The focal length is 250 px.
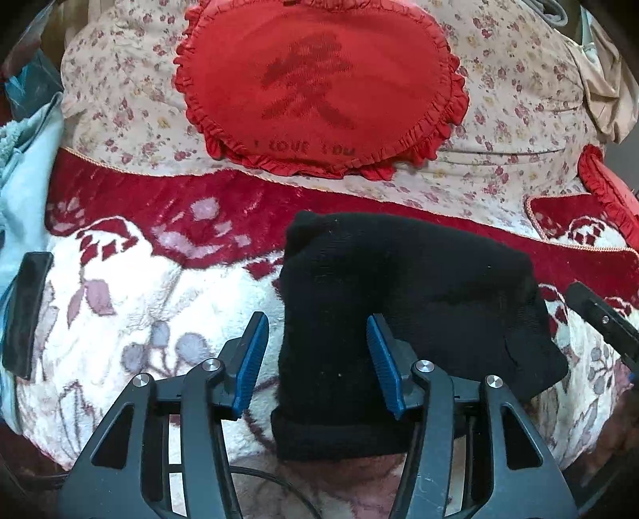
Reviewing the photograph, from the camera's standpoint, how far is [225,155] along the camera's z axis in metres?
0.351

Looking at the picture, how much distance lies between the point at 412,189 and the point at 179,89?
0.412 m

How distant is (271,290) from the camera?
0.178 meters

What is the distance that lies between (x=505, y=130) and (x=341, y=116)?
365 millimetres

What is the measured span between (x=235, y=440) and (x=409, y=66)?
0.407m

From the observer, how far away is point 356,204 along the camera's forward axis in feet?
0.832

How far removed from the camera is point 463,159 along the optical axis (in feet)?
1.204

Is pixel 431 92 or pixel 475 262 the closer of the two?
pixel 475 262

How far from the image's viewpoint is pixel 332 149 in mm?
300

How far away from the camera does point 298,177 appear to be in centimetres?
32.2

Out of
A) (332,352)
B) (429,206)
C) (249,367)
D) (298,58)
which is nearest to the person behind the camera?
(249,367)

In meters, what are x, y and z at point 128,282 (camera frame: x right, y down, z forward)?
(-0.161, 0.017, 0.167)

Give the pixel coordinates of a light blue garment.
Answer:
[24, 168]

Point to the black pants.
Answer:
[403,296]

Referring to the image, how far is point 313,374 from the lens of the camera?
0.109 meters

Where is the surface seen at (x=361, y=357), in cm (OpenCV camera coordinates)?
(2.2, 4.7, 11.4)

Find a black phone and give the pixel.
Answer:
(26, 315)

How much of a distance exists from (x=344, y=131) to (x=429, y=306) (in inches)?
9.57

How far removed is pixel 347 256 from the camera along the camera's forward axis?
0.428ft

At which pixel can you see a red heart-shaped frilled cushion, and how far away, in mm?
(320, 88), 239 mm

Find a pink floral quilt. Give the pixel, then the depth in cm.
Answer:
(499,104), 32.0 cm

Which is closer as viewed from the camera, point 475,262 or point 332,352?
point 332,352
